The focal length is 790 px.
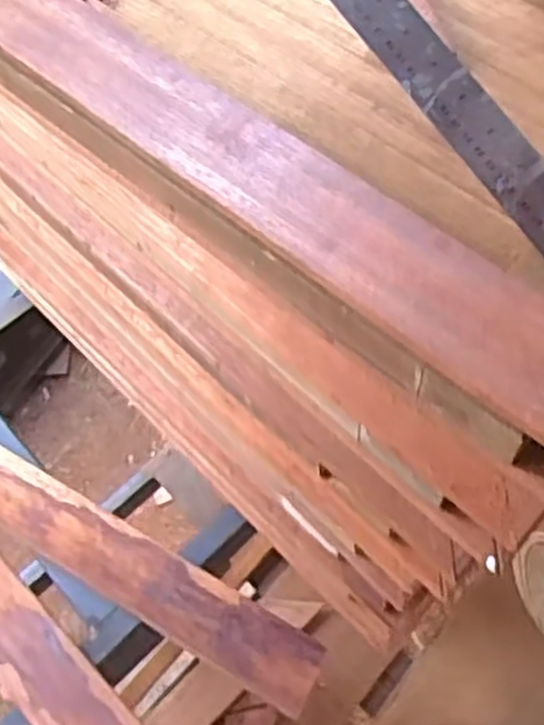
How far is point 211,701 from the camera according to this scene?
43.19 inches

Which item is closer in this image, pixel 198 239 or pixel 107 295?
pixel 198 239

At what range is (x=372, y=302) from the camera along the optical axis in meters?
0.40

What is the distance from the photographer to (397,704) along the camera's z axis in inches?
43.51

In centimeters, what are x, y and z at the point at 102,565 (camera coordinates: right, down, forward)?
(-16.0, 18.9, 79.3)

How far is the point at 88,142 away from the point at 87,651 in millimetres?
491

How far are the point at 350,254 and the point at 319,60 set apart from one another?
7.49 inches

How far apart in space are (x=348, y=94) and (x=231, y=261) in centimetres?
14.2

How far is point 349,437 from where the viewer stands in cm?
49.6

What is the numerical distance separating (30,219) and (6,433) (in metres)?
0.31

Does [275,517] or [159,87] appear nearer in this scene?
[159,87]

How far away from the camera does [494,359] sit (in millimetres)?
385

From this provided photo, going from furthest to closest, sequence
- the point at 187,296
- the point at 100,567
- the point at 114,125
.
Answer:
the point at 100,567 > the point at 187,296 > the point at 114,125

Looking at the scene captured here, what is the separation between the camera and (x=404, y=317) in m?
0.40

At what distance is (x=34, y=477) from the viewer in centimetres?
83.7

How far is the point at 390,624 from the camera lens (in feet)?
2.08

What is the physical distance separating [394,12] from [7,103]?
0.30 m

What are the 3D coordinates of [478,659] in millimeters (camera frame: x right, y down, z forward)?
(278, 392, 1118)

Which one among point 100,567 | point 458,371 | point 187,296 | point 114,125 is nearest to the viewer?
point 458,371

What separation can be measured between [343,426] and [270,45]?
269 millimetres

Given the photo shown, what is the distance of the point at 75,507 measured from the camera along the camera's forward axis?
81.9cm

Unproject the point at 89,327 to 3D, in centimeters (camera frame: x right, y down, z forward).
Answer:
(-17.1, -3.5, 75.2)

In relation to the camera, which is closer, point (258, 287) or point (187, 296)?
point (258, 287)
